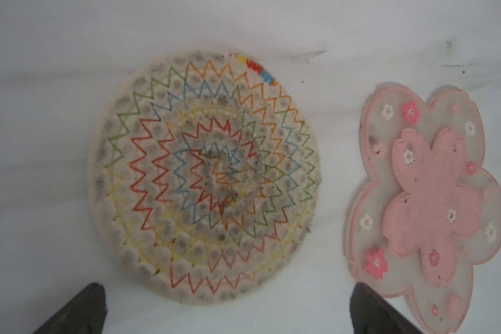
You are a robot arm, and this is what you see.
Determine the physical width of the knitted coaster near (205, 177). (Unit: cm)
10.7cm
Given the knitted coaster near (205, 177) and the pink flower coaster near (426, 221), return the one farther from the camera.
The pink flower coaster
